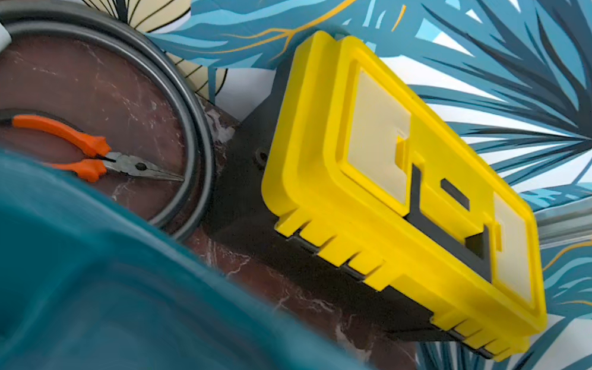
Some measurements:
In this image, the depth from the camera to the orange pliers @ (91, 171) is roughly 0.332 meters.
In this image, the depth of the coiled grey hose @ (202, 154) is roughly 0.426 meters.
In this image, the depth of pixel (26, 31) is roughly 0.335 meters.
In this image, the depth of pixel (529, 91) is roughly 0.419 meters.
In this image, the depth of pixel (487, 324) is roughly 0.408 meters.
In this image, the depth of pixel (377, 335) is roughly 0.531 meters.
